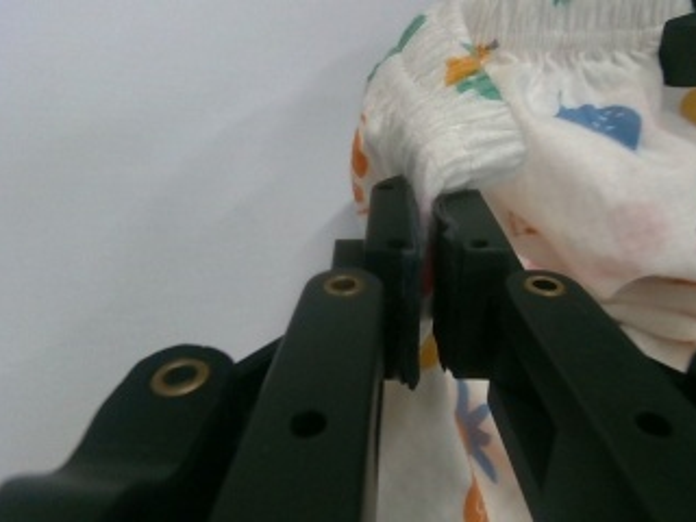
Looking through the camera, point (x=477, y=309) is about 82 mm away.
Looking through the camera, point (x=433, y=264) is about 95 mm away.
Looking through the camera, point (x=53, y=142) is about 163 mm away.
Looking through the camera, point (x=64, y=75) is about 176 mm away.
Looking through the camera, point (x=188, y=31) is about 198 mm away.
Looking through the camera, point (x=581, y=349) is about 59 mm away.
